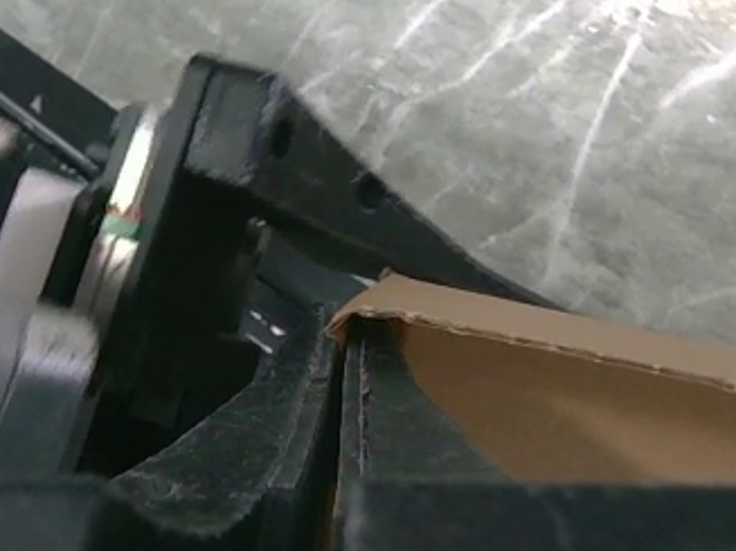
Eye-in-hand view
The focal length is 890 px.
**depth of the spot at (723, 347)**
10 in

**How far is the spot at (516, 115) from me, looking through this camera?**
12 in

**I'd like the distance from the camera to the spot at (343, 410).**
4 in

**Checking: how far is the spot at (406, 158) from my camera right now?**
12 in

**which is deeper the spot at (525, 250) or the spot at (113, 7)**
the spot at (113, 7)

